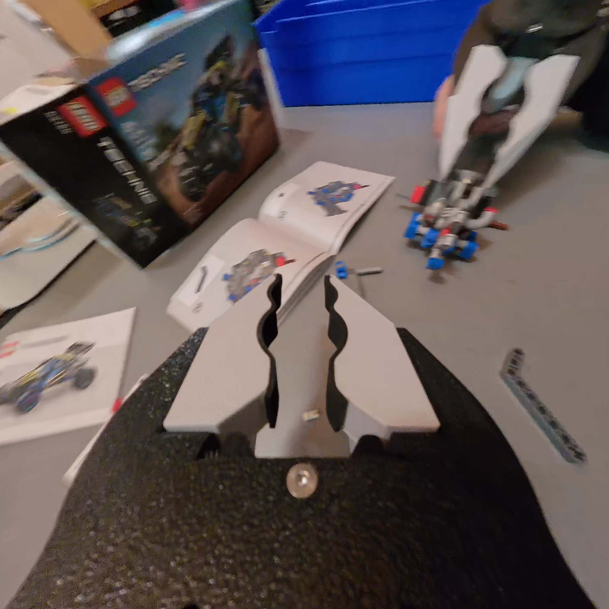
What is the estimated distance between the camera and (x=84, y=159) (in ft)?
0.645

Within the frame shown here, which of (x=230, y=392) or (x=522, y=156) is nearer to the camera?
(x=230, y=392)

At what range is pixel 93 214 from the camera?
0.217 meters

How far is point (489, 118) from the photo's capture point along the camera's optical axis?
25.5 cm

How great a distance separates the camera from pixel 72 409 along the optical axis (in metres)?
0.204

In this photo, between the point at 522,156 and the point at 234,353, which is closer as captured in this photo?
the point at 234,353

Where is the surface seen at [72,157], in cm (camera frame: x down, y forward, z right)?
(-11.0, 19.1, -17.3)

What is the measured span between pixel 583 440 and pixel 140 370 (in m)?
0.307

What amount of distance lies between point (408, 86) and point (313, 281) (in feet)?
1.124

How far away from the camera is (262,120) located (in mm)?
319

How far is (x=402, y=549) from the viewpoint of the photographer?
4.2cm

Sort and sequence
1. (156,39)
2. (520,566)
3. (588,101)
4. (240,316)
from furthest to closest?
(588,101), (156,39), (240,316), (520,566)

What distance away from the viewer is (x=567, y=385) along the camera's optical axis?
0.162 m

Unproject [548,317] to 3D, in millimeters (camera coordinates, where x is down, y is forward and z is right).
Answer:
(10, 186, 178)

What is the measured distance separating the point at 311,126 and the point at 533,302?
0.371 metres

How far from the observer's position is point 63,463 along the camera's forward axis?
0.186 metres

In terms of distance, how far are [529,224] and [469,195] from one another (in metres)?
0.086
